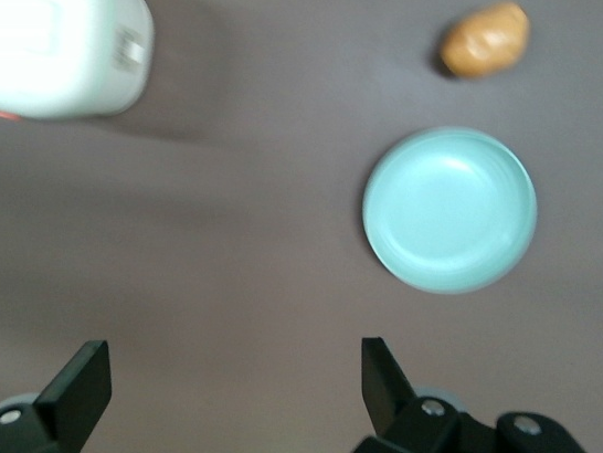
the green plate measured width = 201 mm
